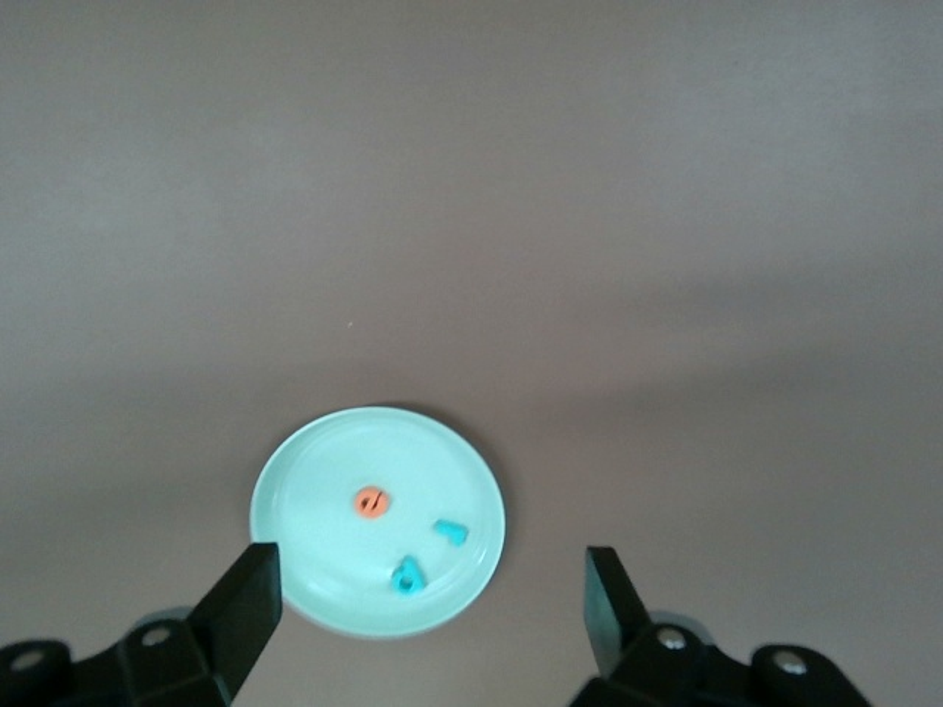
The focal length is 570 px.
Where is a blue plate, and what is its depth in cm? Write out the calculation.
Pixel: (380, 508)
Endpoints: (324, 417), (436, 624)
Size in the image = sqrt((436 - 324)^2 + (624 - 417)^2) = 235 px
True size ≈ 19.5 cm
Distance from the camera = focal length * true size / size in the image = 570 * 19.5 / 235 = 47.3 cm
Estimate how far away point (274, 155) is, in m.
0.400
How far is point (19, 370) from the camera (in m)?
0.434
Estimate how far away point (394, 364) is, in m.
0.437
